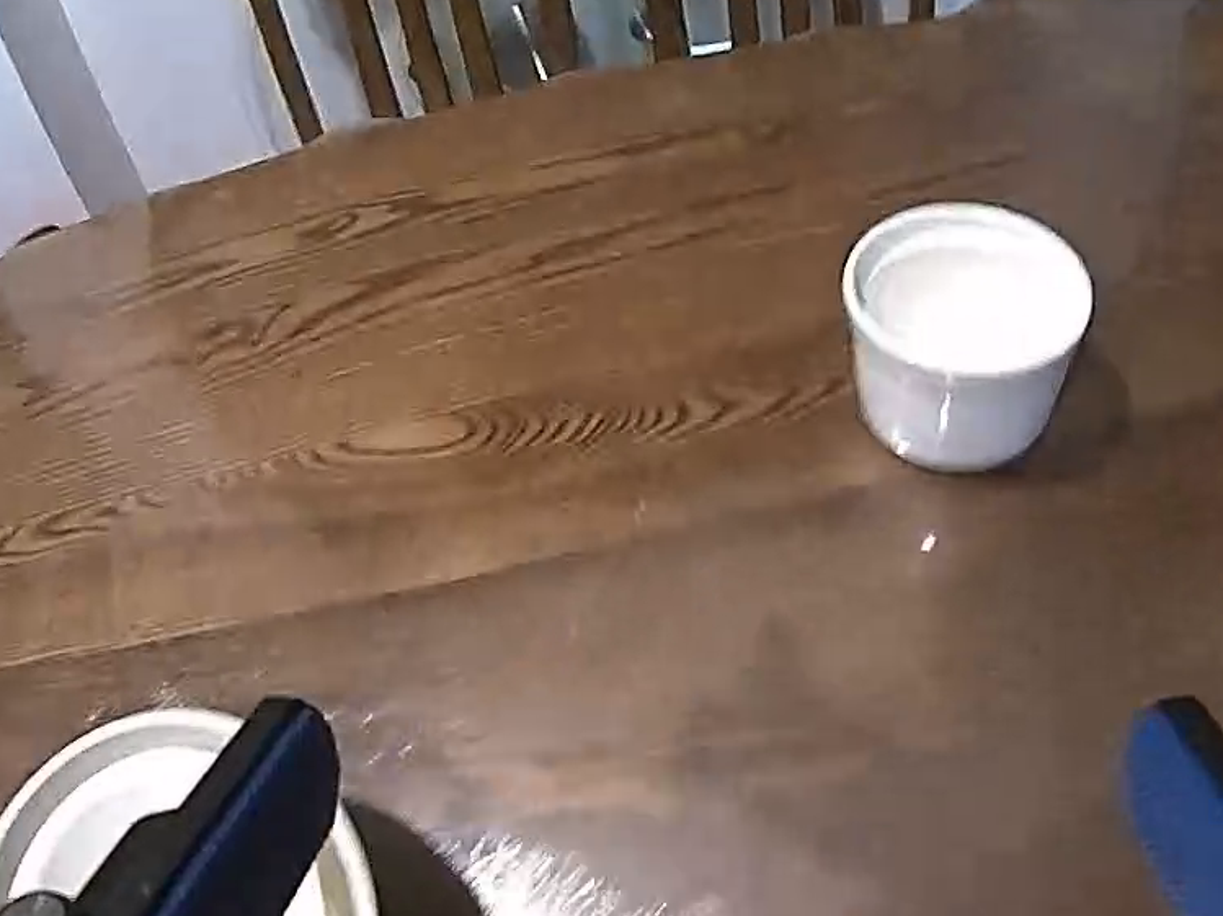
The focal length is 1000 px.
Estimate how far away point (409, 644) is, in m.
0.322
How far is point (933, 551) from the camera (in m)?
0.331
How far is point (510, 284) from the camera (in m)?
0.438
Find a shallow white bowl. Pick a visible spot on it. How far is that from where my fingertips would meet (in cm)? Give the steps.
Where the fingertips would meet: pixel (742, 689), depth: about 13.1 cm
Shallow white bowl: pixel (969, 309), depth: about 35.3 cm
Forward = object depth - fingertip depth = 35.3 - 13.1 = 22.2 cm
Right of the fingertips: about 8.1 cm
Down from the fingertips: about -7.8 cm
Total distance = sqrt(forward^2 + right^2 + down^2) = sqrt(22.2^2 + 8.1^2 + (-7.8)^2) = 24.9 cm
